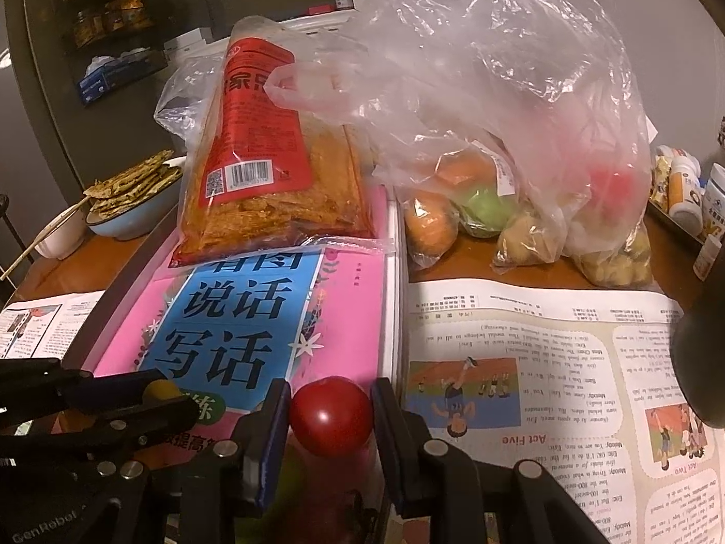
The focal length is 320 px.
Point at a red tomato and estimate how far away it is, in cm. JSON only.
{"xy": [332, 417], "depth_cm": 10.1}
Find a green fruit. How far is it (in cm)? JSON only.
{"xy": [252, 531], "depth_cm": 9.1}
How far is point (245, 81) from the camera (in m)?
0.209
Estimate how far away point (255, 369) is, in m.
0.175
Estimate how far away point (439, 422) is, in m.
0.146
